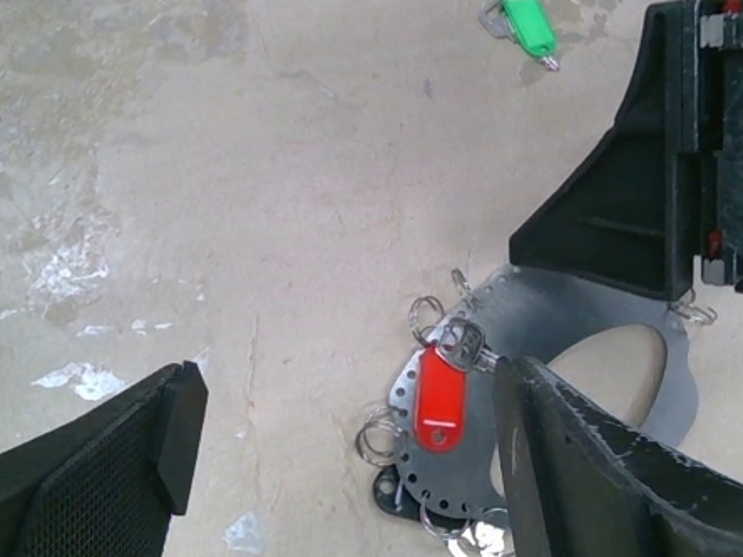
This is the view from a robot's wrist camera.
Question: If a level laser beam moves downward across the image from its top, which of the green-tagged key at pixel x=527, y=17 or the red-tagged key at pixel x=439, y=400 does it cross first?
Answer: the green-tagged key

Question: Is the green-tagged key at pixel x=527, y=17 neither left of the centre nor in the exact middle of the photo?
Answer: yes

